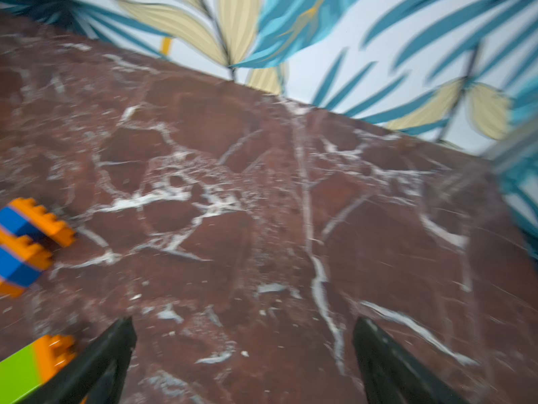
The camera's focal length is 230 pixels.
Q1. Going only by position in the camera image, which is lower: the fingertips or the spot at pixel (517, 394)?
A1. the spot at pixel (517, 394)

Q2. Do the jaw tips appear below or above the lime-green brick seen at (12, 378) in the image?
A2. above

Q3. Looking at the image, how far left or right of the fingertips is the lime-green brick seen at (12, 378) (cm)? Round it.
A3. left: 18 cm

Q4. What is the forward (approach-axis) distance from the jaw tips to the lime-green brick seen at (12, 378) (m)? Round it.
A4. 0.04 m

